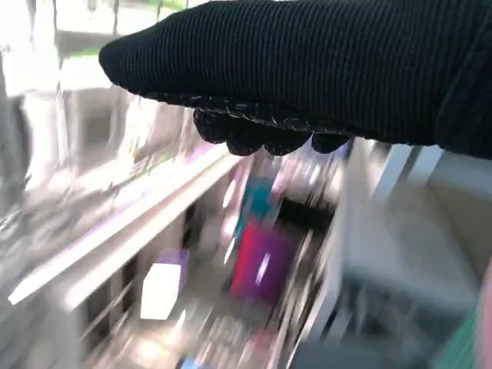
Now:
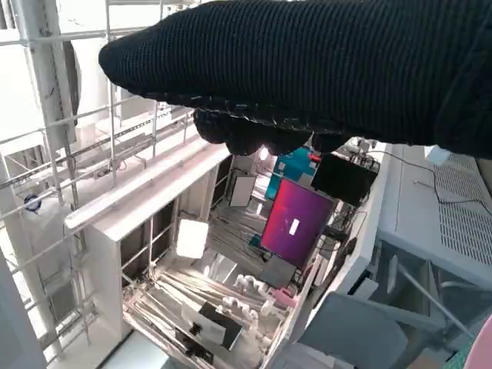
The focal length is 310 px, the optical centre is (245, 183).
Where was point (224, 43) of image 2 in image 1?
on the gripper
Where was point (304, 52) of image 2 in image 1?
on the gripper
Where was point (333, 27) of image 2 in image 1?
on the gripper
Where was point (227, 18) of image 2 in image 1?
on the gripper
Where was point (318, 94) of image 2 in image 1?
on the gripper
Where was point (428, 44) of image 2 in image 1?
on the gripper
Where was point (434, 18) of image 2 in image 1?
on the gripper
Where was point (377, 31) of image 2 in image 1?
on the gripper
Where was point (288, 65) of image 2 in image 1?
on the gripper
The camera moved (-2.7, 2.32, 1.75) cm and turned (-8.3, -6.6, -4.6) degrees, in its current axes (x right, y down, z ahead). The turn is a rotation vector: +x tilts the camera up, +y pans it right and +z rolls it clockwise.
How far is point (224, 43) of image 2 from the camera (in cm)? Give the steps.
Match in image 1: it moves with the camera, so can't triangulate
Depth ≈ 6.6 cm
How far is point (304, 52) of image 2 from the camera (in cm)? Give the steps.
Match in image 1: it moves with the camera, so can't triangulate
Depth ≈ 6.0 cm
